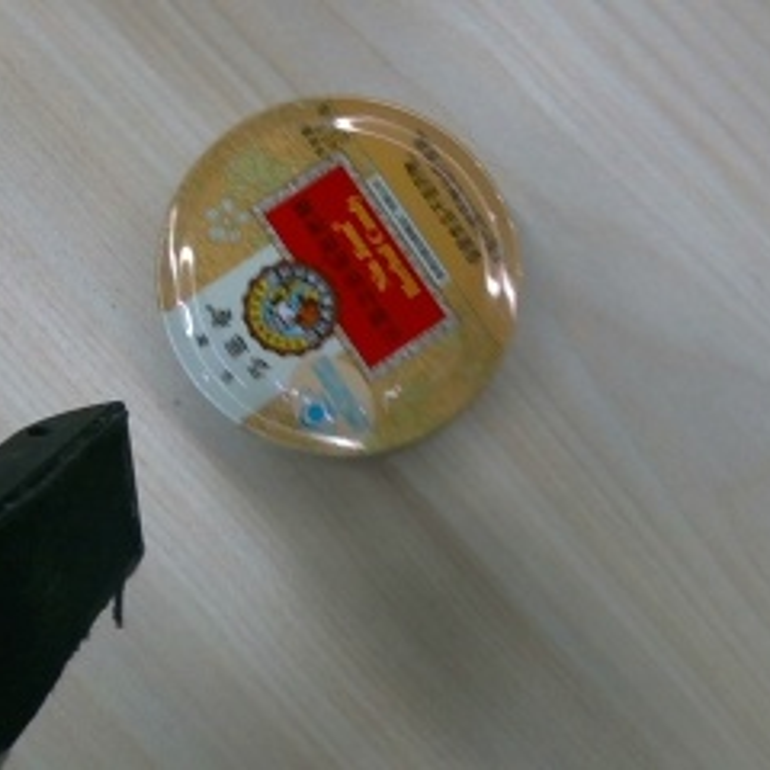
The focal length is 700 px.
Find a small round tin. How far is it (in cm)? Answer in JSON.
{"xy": [338, 271], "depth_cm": 13.0}
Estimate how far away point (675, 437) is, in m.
0.16
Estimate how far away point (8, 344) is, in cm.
15.1
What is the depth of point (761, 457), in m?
0.16
